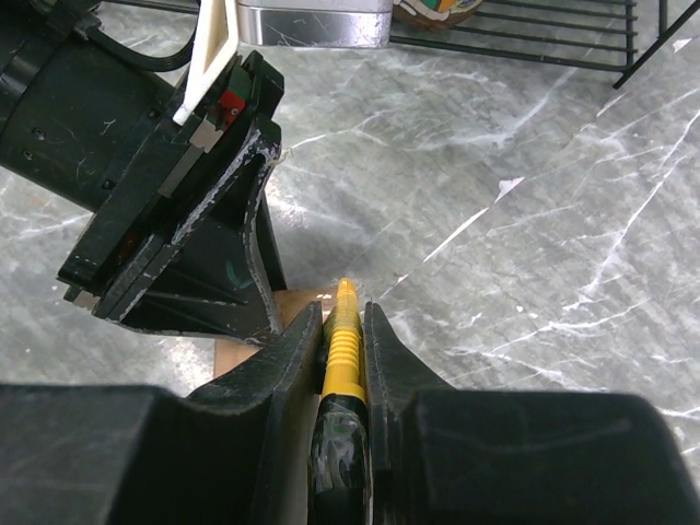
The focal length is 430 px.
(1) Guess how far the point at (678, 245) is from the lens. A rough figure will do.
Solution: approx. 12 in
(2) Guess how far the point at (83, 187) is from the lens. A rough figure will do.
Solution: approx. 6 in
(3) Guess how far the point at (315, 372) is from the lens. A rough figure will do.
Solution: approx. 4 in
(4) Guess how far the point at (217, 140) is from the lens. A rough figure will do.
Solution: approx. 5 in
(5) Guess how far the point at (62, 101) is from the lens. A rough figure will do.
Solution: approx. 5 in
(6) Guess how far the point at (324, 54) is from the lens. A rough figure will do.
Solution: approx. 13 in
